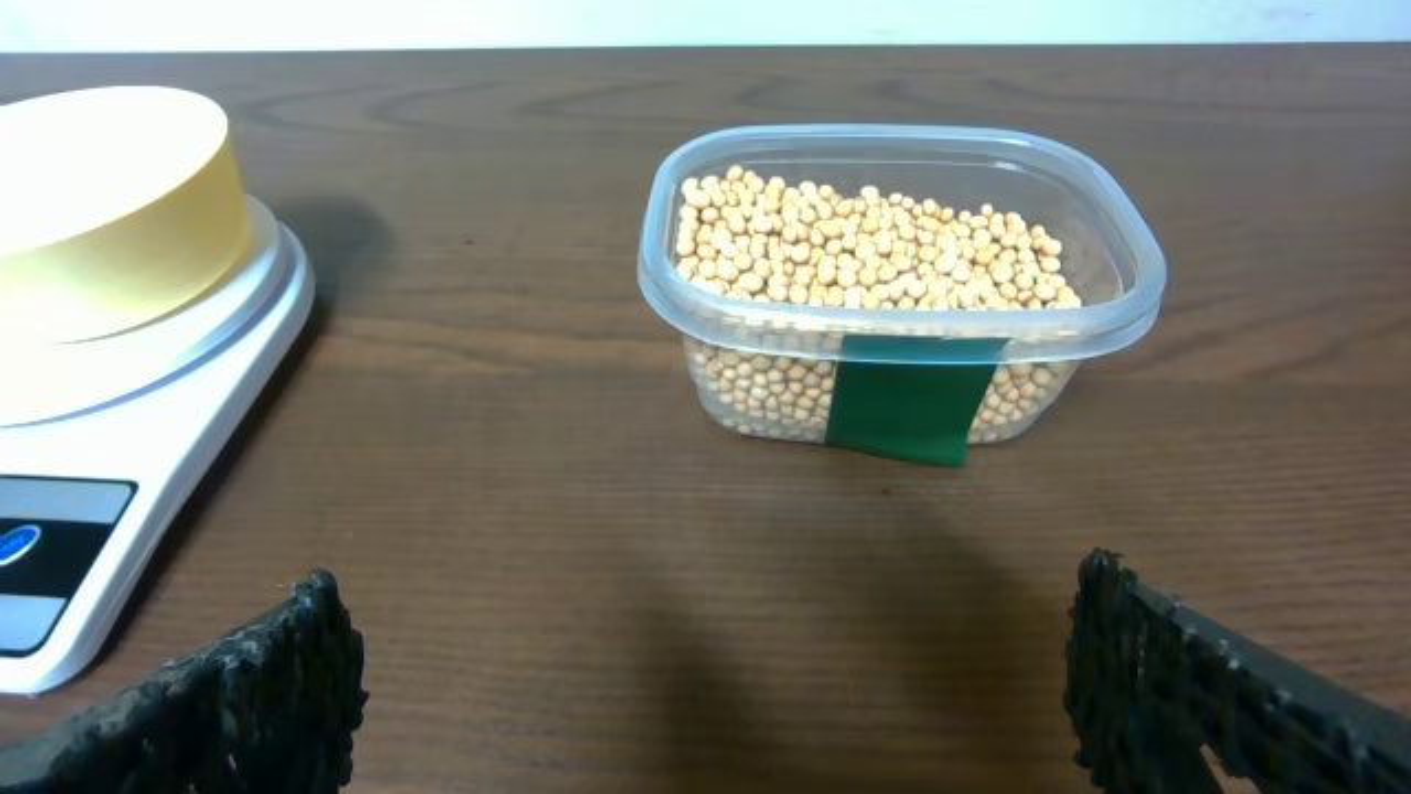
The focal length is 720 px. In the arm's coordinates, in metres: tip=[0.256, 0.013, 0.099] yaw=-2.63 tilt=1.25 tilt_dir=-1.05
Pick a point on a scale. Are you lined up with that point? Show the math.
Scale: at (128, 406)
Where the gripper would land if it went straight down: below the image
Gap right in the image ≈ -0.202 m
Gap up in the image ≈ 0.131 m
Image right, in the arm's axes = (cos(yaw), sin(yaw)) = (cos(-2.63), sin(-2.63)) = (-0.872, -0.490)
Image up, in the arm's axes = (-sin(yaw), cos(yaw)) = (0.490, -0.872)
Move = gap right * image right + gap up * image up = -0.202 * (-0.872, -0.490) + 0.131 * (0.490, -0.872) = (0.240, -0.015) m
Target = tip + move = (0.256, 0.013) + (0.240, -0.015) = (0.496, -0.002) m
Length of the move = sqrt(0.240^2 + (-0.015)^2) = 0.240 m
Lined up (within 0.02 m)? 0.240 >= 0.02, so no
